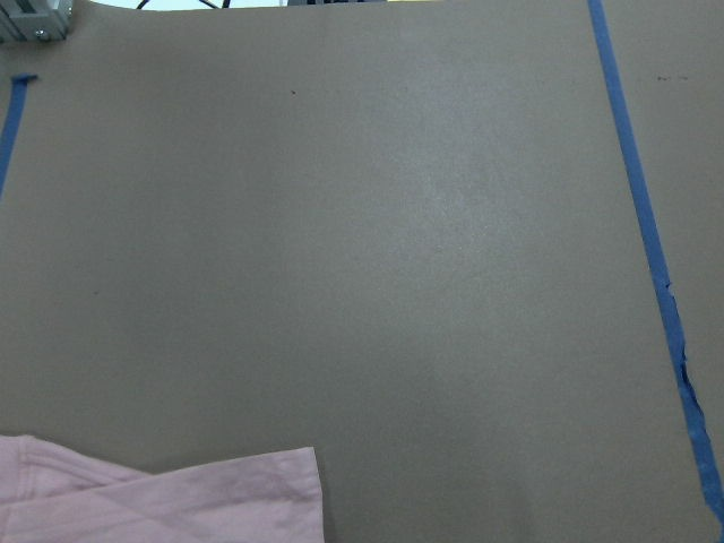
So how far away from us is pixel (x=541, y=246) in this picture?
12.2 inches.
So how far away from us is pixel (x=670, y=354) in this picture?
11.2 inches.
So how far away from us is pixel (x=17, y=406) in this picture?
11.0 inches.
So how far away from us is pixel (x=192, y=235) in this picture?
12.4 inches.
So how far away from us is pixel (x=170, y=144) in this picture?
13.3 inches.
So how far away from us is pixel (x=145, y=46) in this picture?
14.4 inches.
